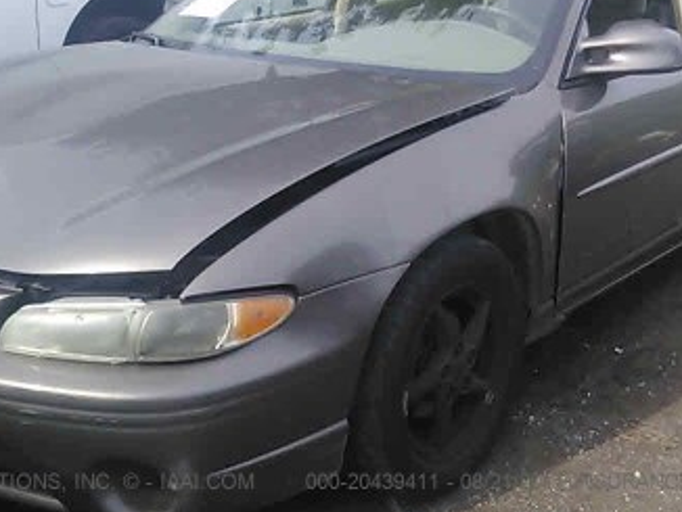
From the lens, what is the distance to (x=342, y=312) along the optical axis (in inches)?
105

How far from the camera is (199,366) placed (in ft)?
8.11

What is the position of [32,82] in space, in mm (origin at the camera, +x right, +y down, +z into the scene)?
(-945, -532, 3519)

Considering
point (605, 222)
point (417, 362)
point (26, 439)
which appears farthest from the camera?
point (605, 222)

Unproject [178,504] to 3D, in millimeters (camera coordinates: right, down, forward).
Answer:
(-359, 550, 2568)

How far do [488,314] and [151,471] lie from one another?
1100 millimetres

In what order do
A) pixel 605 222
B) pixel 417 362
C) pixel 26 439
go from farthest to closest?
1. pixel 605 222
2. pixel 417 362
3. pixel 26 439

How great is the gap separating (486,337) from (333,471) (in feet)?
2.23

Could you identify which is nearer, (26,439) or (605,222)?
(26,439)

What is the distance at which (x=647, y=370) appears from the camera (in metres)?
3.99

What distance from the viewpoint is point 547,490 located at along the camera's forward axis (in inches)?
127

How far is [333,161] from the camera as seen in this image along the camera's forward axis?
2.80m

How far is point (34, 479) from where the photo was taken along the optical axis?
2.57 meters

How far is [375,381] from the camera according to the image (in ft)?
9.15

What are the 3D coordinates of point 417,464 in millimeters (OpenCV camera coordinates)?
(194, 535, 2998)

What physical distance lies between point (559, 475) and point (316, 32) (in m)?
1.59

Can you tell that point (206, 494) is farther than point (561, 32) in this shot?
No

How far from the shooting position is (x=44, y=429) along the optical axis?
2473 mm

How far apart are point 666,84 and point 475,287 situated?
1.23 meters

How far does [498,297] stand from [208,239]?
0.98m

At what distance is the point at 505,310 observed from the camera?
323 cm

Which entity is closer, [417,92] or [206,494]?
[206,494]

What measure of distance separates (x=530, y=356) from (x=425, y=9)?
1.25m
